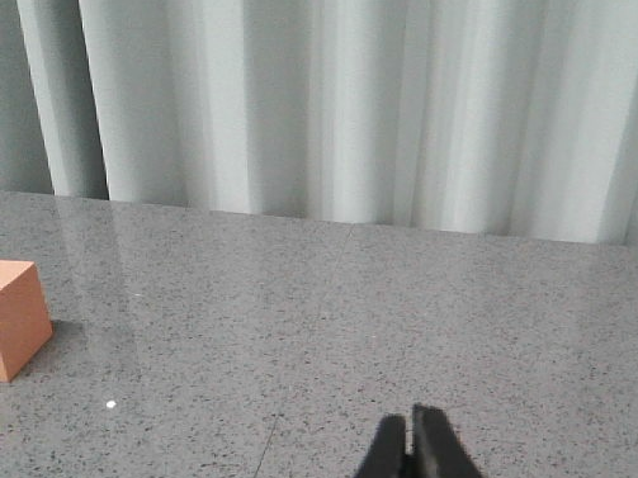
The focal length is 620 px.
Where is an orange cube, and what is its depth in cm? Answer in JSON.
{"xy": [27, 330], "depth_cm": 44.1}
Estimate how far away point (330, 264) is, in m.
0.611
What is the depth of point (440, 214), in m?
0.716
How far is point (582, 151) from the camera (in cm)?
67.3
